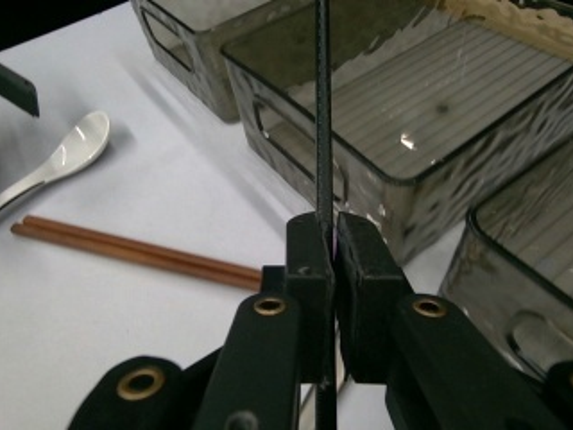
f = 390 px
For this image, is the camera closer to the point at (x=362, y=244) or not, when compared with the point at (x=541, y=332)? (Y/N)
Y
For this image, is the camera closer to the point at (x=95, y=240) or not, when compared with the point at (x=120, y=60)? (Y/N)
Y
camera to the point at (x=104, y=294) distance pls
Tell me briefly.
Looks like 0.231 m.
